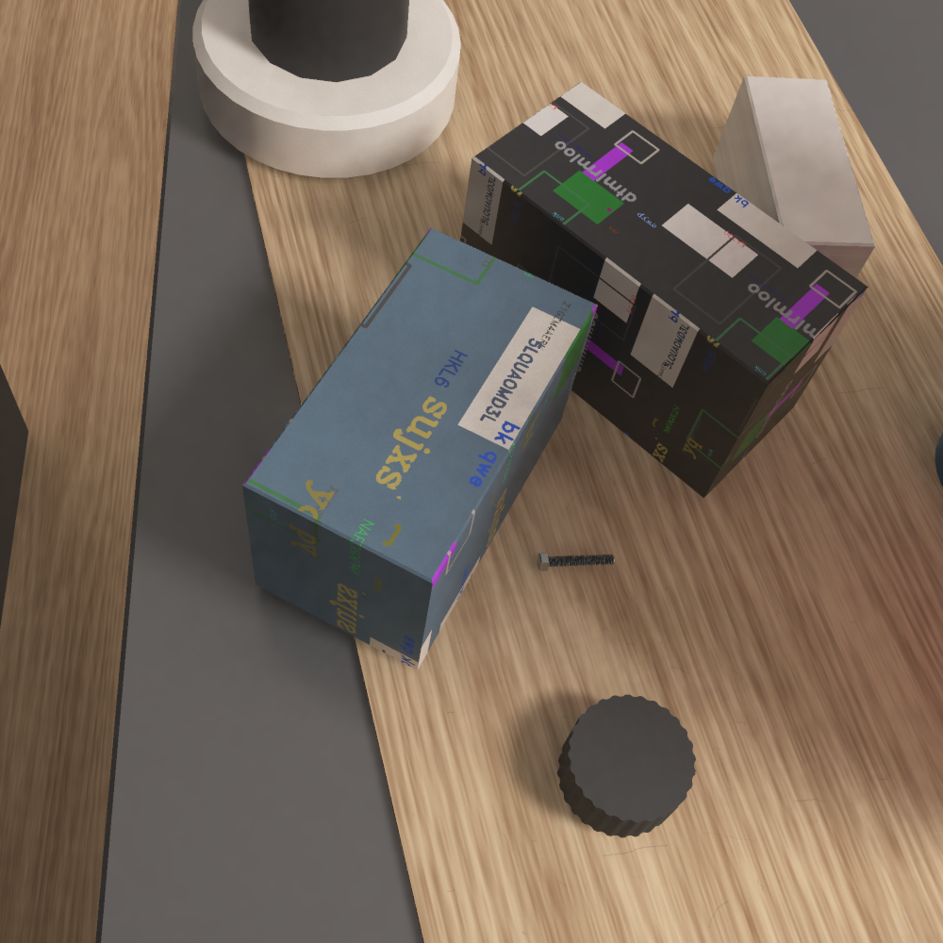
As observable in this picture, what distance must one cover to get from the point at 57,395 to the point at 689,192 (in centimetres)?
93.3

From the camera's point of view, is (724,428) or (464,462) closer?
(464,462)

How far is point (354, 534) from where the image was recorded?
1.114 ft

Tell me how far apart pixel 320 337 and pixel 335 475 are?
12.7 cm

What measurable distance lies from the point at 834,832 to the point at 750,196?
0.25 meters

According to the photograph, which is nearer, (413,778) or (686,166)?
(413,778)

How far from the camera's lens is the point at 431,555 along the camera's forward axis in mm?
339

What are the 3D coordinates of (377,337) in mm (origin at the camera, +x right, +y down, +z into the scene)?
(-30, -43, 376)

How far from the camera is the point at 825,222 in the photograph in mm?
454

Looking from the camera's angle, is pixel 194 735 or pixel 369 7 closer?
pixel 194 735

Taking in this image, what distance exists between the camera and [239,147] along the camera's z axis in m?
0.50

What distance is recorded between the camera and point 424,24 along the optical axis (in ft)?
1.67

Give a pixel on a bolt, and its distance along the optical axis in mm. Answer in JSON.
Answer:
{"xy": [572, 560], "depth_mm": 419}

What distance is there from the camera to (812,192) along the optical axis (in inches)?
18.16

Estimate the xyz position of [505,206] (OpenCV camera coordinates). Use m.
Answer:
(0.012, -0.095, 0.417)

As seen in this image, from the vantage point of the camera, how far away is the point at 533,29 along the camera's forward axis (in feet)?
1.86

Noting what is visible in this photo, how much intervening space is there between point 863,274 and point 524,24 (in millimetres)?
205

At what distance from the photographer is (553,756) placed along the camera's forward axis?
1.267 ft
